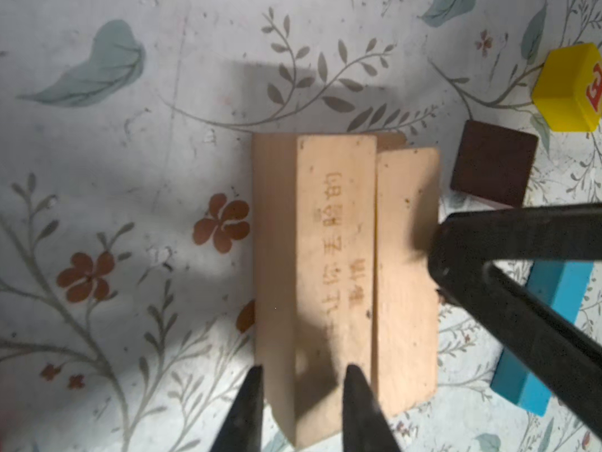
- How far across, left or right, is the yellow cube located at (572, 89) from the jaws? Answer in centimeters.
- Probably 12.4cm right.
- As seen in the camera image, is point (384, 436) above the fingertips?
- No.
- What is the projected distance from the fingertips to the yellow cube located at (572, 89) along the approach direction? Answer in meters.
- I'd say 0.105m.
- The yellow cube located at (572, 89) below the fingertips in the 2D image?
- No.
